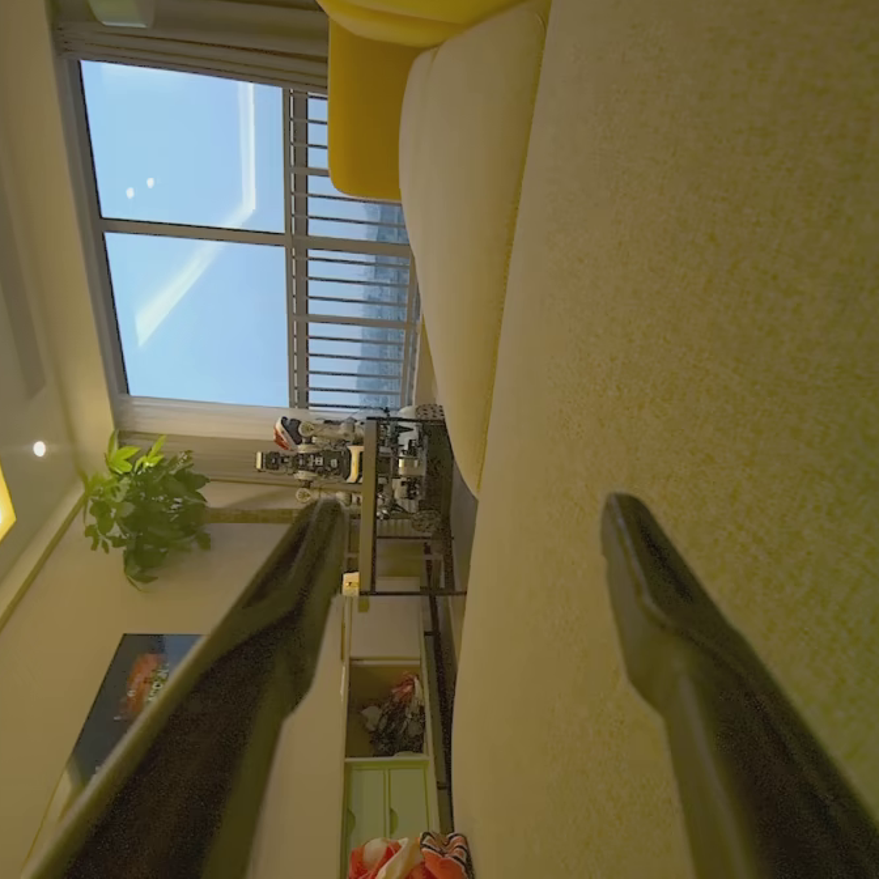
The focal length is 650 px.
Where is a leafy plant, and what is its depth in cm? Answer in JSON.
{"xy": [144, 504], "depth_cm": 369.9}
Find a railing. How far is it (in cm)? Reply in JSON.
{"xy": [353, 301], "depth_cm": 432.7}
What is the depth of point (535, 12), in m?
0.598
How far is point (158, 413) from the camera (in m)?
4.479
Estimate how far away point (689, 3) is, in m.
0.183
